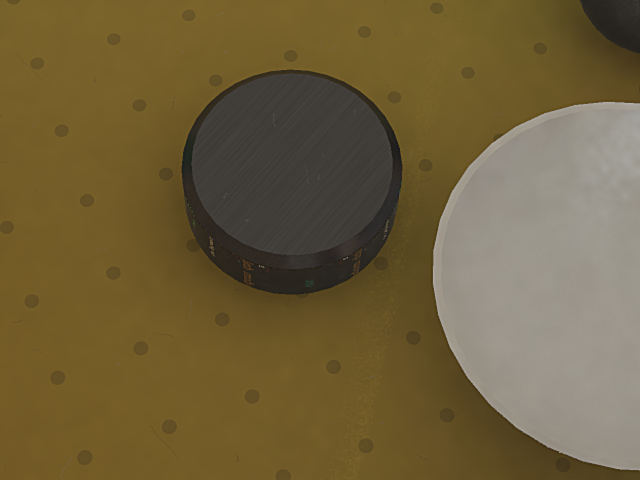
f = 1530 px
| the surface at column 206, row 223 distance from lens | 58 centimetres. |
| the can at column 291, row 181 distance from lens | 58 centimetres. |
| the surface at column 443, row 309 depth value | 56 centimetres. |
| distance from camera to the surface at column 405, row 200 | 62 centimetres. |
| camera depth of the surface at column 222, row 174 | 58 centimetres. |
